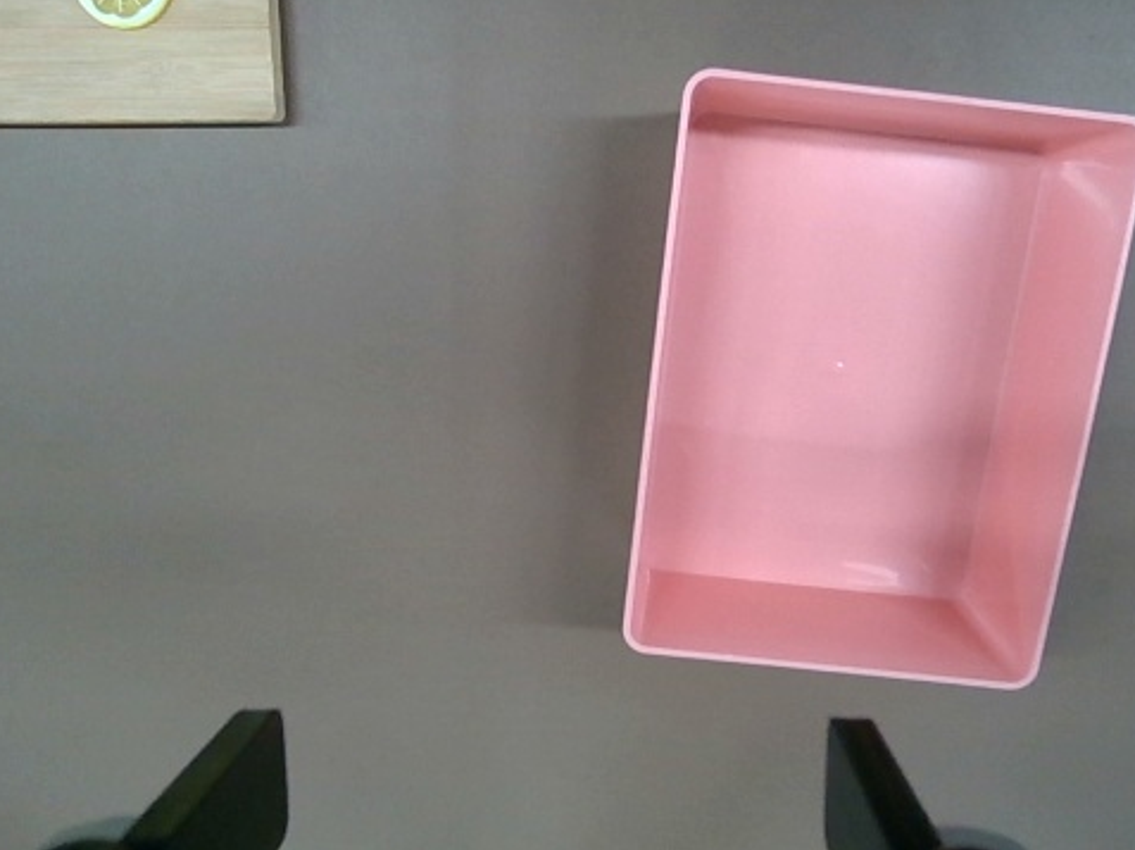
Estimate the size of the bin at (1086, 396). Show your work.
Physical span ≈ 32.5 cm
Edge pixels: (853, 672), (919, 93)
Apparent span = √((919 - 853)² + (672 - 93)²) = 583 px
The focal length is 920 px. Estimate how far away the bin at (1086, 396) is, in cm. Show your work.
Distance from the camera = focal length × physical span / apparent span = 920 × 32.5 / 583 = 51.3 cm
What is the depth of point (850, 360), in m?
0.595
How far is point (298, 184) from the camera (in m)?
0.579
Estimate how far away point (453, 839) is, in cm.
67.1
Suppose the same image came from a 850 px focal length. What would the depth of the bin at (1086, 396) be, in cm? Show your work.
Distance from the camera = focal length × physical span / apparent span = 850 × 32.5 / 583 = 47.4 cm
